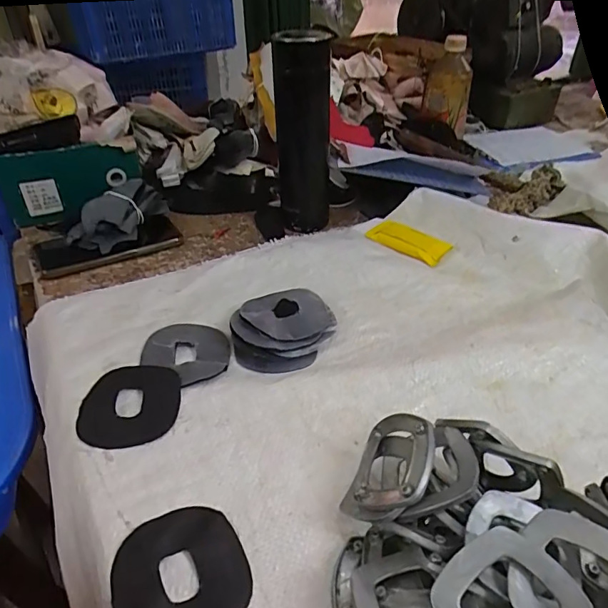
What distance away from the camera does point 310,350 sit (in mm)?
432

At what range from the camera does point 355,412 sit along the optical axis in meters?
0.382

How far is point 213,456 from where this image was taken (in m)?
0.348

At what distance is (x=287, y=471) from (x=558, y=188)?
58.4 centimetres

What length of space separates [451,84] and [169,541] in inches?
29.86

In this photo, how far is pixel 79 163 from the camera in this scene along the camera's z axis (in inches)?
23.85

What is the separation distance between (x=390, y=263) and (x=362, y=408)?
0.733 ft

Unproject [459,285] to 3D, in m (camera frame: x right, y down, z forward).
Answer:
(0.175, -0.021, 0.535)

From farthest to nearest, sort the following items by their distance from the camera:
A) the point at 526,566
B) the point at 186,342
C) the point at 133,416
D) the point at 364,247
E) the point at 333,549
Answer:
the point at 364,247 > the point at 186,342 > the point at 133,416 > the point at 333,549 > the point at 526,566

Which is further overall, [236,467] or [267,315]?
[267,315]

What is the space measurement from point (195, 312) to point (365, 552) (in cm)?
28.2

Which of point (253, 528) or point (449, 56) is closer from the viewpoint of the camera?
point (253, 528)

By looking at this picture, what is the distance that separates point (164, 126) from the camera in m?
0.791

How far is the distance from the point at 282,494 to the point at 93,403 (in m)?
0.170

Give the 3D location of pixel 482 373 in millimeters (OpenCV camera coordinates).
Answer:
(154, 60, 407)

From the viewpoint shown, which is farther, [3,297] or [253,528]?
[3,297]

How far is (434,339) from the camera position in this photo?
44.7cm

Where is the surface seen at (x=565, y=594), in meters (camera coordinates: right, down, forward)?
(0.119, 0.132, 0.216)

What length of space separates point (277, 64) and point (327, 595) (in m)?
0.550

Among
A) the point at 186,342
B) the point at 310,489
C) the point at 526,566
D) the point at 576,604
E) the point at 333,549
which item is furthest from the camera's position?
the point at 186,342

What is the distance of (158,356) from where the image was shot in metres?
0.424

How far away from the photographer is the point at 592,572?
0.284 meters

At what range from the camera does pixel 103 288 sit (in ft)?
1.684
